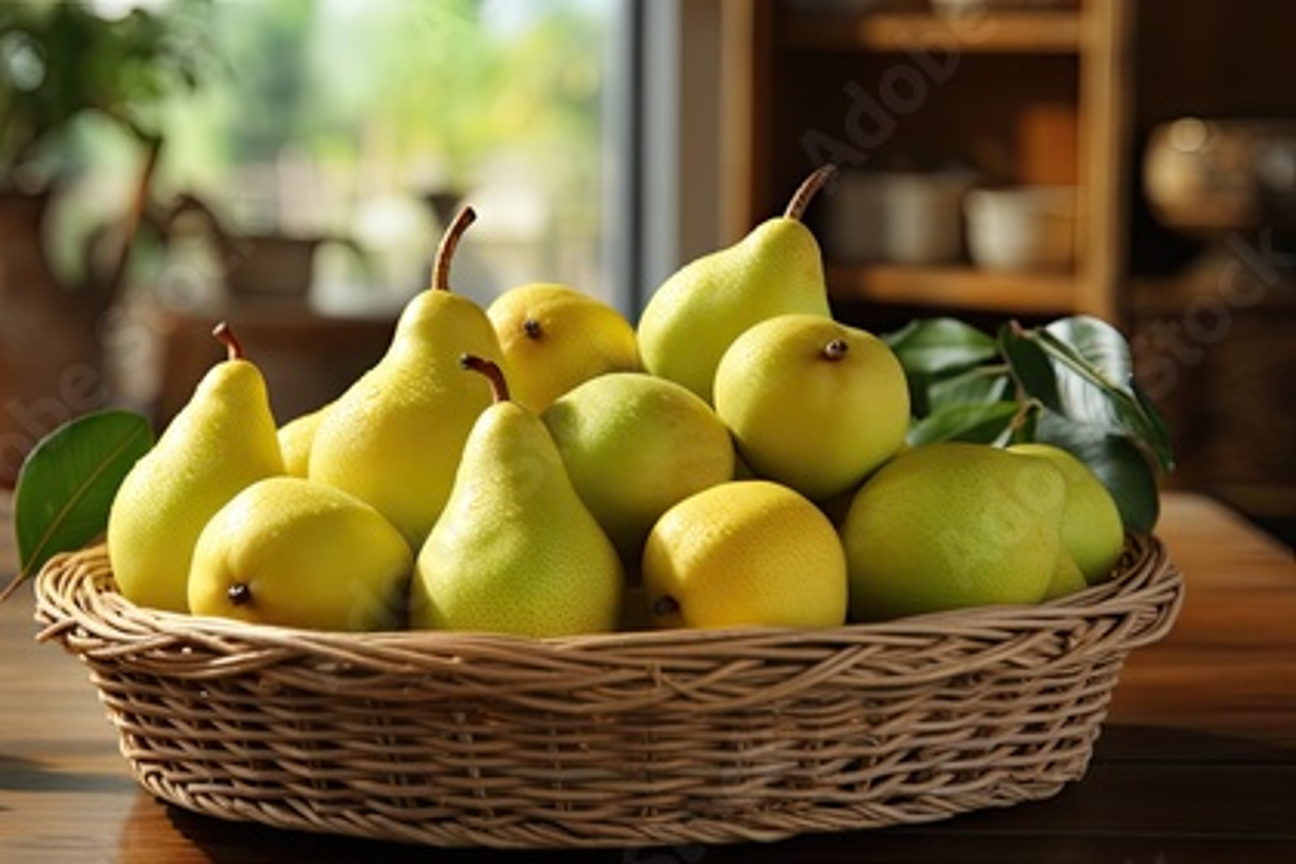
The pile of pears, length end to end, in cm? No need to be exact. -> End to end, the pile of pears spans about 35 cm.
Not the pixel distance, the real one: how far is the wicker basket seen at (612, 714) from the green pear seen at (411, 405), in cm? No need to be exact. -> A string stretched from the wicker basket seen at (612, 714) to the green pear seen at (411, 405) would measure 17 cm.
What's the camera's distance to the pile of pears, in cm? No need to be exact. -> The pile of pears appears at a camera distance of 134 cm.
